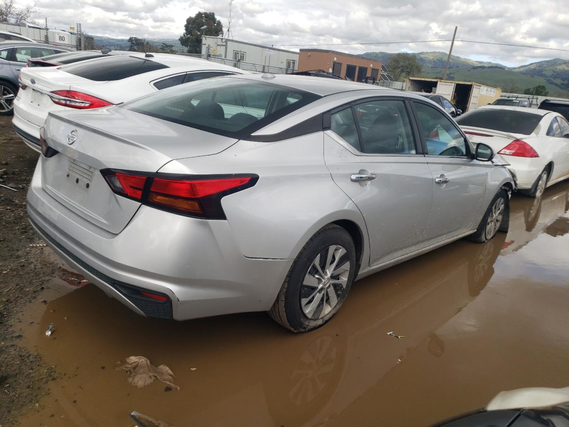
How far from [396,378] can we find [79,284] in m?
2.32

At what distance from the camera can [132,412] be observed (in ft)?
6.93

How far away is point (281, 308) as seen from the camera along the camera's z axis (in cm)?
269

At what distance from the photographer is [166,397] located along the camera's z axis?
2.30 meters

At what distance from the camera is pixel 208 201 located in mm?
2164

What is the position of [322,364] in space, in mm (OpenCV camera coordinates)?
(230, 911, 2711)

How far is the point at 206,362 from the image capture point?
8.64ft

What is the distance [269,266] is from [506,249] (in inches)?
154

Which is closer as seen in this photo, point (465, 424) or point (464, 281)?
point (465, 424)

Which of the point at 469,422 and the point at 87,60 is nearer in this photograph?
the point at 469,422

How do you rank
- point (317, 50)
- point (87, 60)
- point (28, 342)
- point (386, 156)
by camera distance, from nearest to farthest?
point (28, 342) → point (386, 156) → point (87, 60) → point (317, 50)

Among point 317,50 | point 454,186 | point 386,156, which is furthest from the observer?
point 317,50

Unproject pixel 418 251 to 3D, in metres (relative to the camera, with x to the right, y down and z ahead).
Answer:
(1.15, 0.32, 3.83)

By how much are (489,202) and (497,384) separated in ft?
8.39

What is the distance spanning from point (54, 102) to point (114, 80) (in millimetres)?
707

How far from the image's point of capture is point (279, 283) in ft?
8.32

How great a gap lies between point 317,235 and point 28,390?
171 cm

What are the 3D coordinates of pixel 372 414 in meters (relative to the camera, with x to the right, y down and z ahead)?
(0.47, 1.06, 2.36)

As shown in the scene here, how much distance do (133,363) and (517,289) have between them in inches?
135

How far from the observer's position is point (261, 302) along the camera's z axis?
2543mm

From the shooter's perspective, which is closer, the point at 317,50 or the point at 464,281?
the point at 464,281

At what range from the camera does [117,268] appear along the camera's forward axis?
2.20 meters

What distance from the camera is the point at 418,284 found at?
13.3 feet
